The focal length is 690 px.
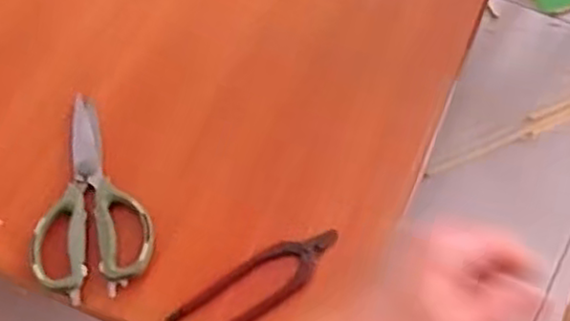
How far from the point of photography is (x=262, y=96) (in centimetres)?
66.7

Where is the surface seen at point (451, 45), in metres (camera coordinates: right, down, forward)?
(0.172, -0.119, 0.702)

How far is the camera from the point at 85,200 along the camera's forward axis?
1.991ft

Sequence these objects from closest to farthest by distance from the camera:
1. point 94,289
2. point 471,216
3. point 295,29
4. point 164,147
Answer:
point 94,289, point 164,147, point 295,29, point 471,216

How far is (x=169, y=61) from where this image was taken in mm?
689

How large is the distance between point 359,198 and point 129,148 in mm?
217

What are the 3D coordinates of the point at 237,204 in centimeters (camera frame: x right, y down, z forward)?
(-4.1, 3.8, 59.5)

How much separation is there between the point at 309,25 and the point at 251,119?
5.49 inches

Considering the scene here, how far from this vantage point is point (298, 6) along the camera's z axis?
736mm

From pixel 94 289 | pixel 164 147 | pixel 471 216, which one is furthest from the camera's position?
pixel 471 216

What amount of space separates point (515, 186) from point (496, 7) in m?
0.311

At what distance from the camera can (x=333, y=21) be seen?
2.387ft

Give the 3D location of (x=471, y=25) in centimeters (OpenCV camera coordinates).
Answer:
(19.7, -14.2, 71.6)

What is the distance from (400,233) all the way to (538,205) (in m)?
0.590

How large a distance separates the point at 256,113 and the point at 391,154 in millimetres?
134

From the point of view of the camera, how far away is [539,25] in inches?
39.75

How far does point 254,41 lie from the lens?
0.704m

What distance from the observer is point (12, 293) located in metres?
0.819

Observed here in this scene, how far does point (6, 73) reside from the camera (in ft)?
2.310

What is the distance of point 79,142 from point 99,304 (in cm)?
17.0

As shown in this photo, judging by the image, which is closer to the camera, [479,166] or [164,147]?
[164,147]

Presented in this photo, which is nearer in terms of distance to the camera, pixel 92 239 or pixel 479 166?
pixel 92 239
